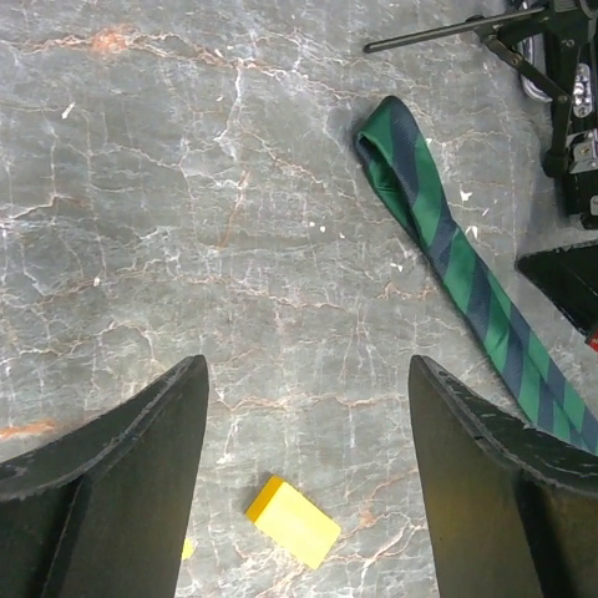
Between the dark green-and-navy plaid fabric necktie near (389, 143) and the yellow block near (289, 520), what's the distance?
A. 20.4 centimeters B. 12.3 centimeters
A
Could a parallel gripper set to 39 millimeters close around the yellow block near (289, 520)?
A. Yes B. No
A
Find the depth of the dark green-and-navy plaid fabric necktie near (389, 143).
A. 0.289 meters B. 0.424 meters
A
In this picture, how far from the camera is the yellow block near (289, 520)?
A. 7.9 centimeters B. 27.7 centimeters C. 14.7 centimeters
B
